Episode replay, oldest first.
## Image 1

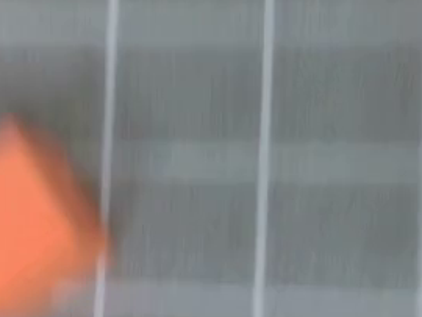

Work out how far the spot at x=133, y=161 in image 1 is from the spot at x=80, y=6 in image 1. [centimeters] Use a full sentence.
From the spot at x=133, y=161 in image 1 to the spot at x=80, y=6 in image 1 it is 5.4 centimetres.
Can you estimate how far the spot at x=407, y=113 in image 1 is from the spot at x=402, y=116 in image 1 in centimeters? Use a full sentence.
A straight line from the spot at x=402, y=116 in image 1 to the spot at x=407, y=113 in image 1 would be 0.2 centimetres long.
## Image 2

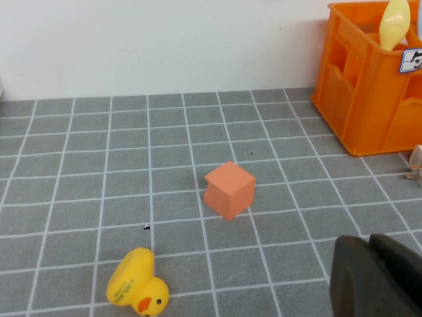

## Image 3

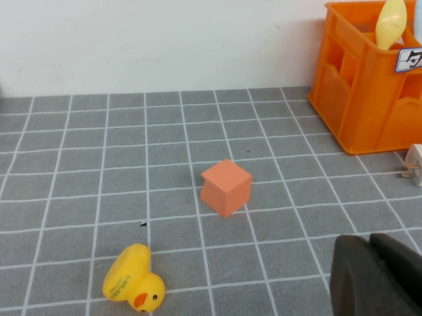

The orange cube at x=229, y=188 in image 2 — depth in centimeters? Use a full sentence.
The orange cube at x=229, y=188 in image 2 is at a depth of 36.9 centimetres.
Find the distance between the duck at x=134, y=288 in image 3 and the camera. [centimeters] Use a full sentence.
The scene depth at the duck at x=134, y=288 in image 3 is 29.6 centimetres.
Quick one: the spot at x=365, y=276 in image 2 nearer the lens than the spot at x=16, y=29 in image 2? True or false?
True
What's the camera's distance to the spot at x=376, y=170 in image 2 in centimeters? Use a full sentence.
Looking through the camera, the spot at x=376, y=170 in image 2 is about 45.1 centimetres away.
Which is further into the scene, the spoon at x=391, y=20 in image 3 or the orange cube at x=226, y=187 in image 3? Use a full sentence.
Comparing the orange cube at x=226, y=187 in image 3 and the spoon at x=391, y=20 in image 3, the more distant object is the spoon.
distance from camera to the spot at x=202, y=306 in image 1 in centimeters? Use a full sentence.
Measured from the camera, the spot at x=202, y=306 in image 1 is 29.3 centimetres away.
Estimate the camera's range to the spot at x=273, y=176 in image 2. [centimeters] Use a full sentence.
The spot at x=273, y=176 in image 2 is at a depth of 43.9 centimetres.
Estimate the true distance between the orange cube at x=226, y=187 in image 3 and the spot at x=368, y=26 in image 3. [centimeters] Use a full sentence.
A straight line from the orange cube at x=226, y=187 in image 3 to the spot at x=368, y=26 in image 3 would be 30.0 centimetres long.
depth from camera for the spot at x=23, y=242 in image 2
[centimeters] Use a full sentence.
As far as I can tell, the spot at x=23, y=242 in image 2 is 36.4 centimetres from the camera.
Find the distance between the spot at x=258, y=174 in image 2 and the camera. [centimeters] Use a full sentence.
The camera is separated from the spot at x=258, y=174 in image 2 by 44.0 centimetres.
